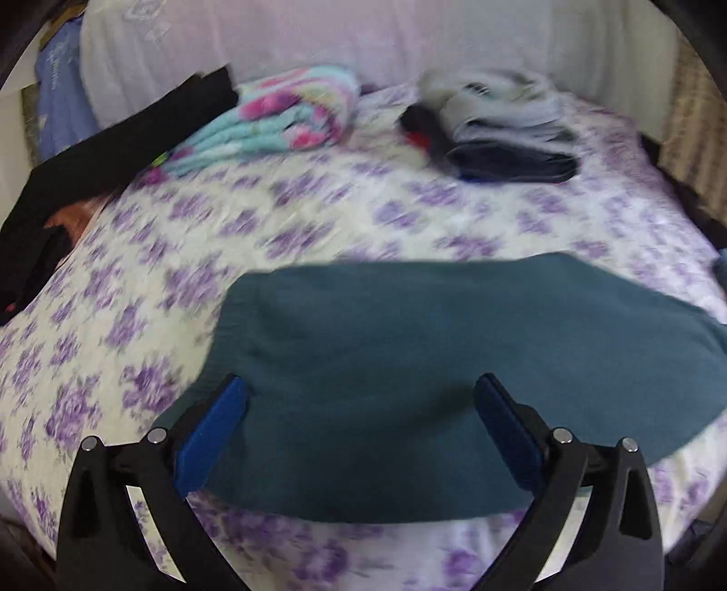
- The surface at (577, 282) and the teal pants at (410, 363): which is further from the camera?
- the surface at (577, 282)
- I want to know how far the rolled flowered blanket is from the camera. Use inches. A rough figure will do.
- 14 inches
